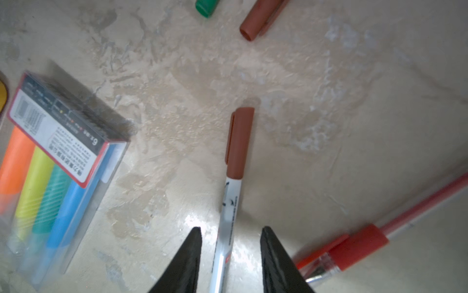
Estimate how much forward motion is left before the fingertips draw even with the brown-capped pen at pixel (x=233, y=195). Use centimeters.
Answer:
2.1
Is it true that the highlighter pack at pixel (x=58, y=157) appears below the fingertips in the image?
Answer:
no
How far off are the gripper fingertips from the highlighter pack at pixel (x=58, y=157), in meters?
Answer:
0.139
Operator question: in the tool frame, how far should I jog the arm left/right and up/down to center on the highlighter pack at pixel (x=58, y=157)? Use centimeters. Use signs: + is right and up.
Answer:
[-13.0, 2.5]
